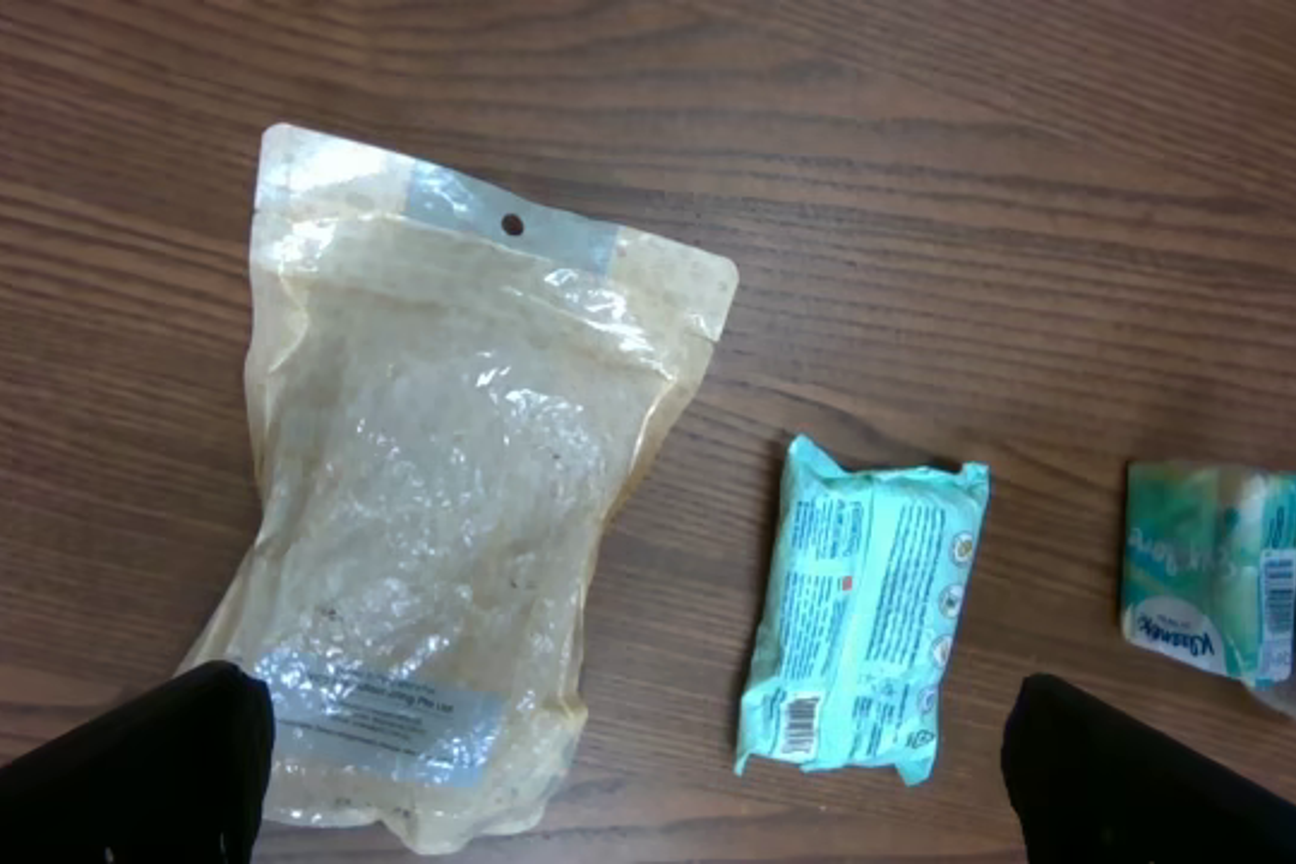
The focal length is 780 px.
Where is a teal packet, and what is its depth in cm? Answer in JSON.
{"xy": [879, 526], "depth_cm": 27.5}
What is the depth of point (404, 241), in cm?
25.0
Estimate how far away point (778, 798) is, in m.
0.31
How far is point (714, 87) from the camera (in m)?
0.28
